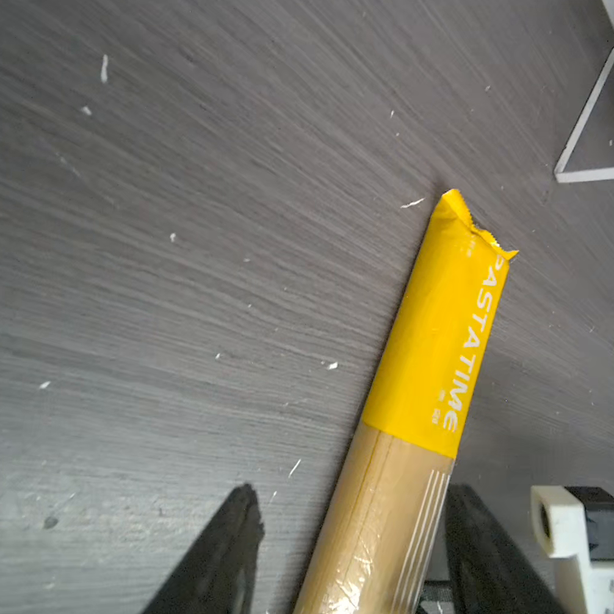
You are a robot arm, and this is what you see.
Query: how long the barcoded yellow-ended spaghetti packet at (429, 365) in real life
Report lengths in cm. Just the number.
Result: 13.8
